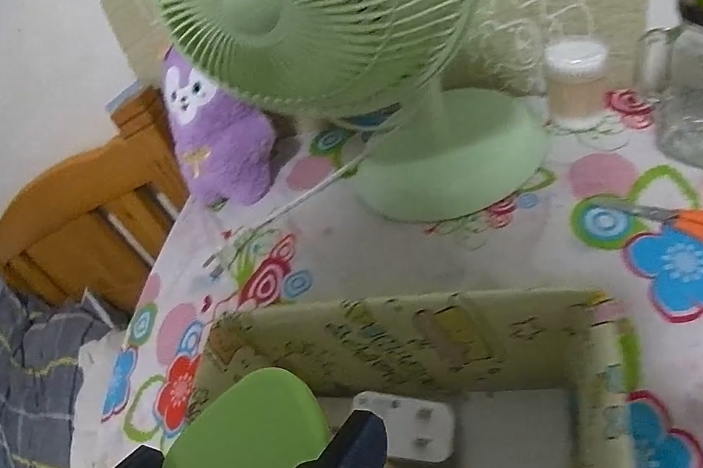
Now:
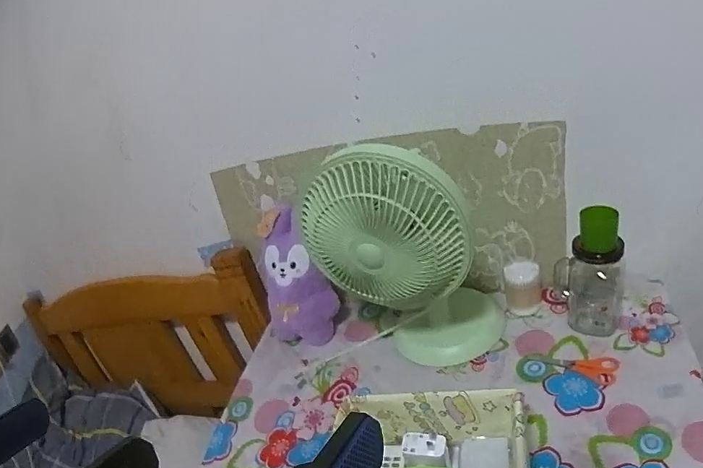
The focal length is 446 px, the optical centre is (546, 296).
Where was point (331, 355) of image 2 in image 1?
[262, 218]
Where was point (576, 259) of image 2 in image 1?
[685, 27]
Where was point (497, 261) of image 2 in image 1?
[531, 45]
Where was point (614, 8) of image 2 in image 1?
out of view
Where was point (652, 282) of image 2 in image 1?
out of view
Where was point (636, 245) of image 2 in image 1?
out of view
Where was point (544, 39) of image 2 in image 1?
out of view
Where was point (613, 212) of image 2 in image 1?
out of view
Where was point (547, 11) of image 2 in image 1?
out of view
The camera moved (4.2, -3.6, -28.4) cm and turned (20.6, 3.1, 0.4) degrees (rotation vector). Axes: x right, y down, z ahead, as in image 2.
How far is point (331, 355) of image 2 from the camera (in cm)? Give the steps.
In image 1: (262, 218)
Lens distortion: too large to triangulate
Estimated depth ≈ 63.6 cm
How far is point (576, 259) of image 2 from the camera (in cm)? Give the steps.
In image 1: (685, 27)
Lens distortion: too large to triangulate
Estimated depth ≈ 60.3 cm
